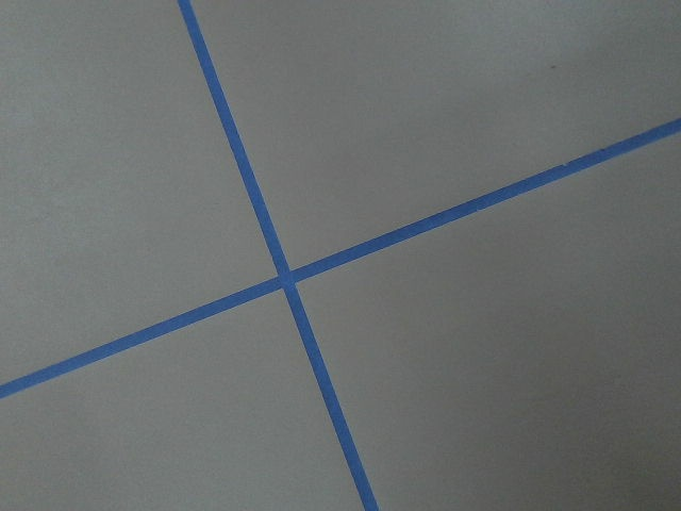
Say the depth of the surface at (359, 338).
approximately 38.6 centimeters

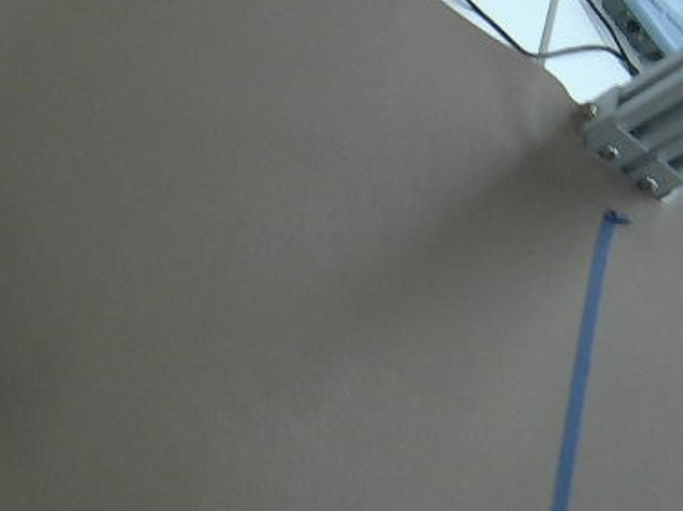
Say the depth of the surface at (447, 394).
approximately 36.7 centimeters

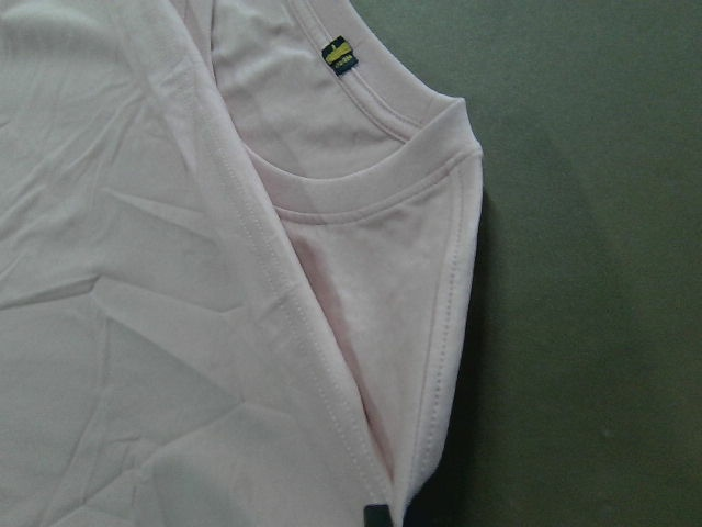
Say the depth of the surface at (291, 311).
approximately 20.7 centimeters

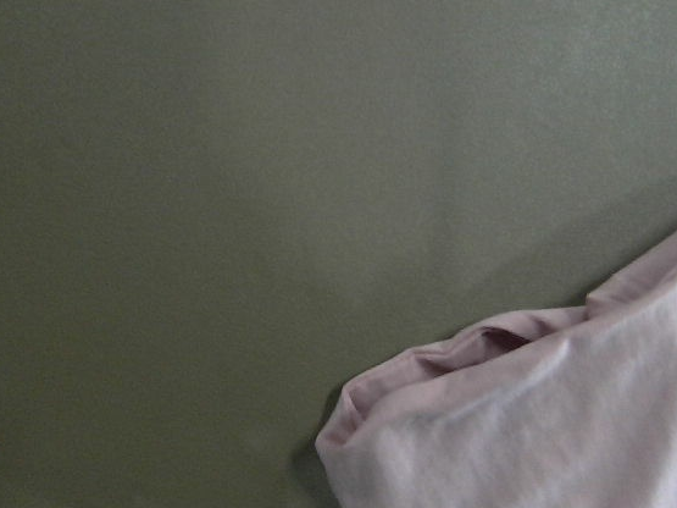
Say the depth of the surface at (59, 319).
approximately 15.4 centimeters

